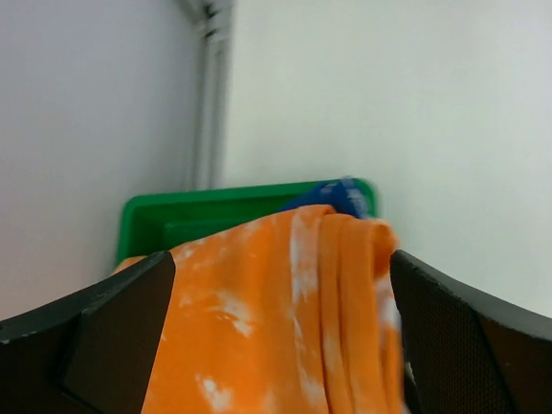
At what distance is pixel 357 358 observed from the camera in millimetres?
202

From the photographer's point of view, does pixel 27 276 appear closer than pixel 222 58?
Yes

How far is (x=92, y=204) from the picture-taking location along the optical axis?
340mm

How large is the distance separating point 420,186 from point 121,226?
0.961 ft

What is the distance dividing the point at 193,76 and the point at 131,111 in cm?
14.0

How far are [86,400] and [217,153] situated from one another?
1.212 ft

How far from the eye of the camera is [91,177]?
34.0 centimetres

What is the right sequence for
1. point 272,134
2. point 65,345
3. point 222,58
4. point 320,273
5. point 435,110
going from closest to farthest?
point 65,345 < point 320,273 < point 435,110 < point 272,134 < point 222,58

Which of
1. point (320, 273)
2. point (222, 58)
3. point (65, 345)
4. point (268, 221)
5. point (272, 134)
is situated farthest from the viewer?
point (222, 58)

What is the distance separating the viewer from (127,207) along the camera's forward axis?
0.367 metres

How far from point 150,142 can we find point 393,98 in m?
0.274

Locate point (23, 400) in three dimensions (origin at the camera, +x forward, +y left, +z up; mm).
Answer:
(66, 45, -35)

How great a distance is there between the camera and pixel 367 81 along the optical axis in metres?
0.403

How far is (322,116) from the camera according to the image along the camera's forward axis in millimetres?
407

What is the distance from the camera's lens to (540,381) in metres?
0.061

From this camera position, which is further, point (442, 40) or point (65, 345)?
point (442, 40)

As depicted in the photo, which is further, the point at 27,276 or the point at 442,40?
the point at 442,40

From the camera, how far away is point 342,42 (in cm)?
42.3

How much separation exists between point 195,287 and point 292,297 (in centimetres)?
8.2

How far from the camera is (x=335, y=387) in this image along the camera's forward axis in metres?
0.201

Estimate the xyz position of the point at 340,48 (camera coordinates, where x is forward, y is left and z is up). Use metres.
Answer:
(0.422, -0.072, 0.179)

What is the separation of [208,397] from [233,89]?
13.16 inches

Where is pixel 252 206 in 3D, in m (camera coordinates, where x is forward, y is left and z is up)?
(0.345, 0.022, 0.001)
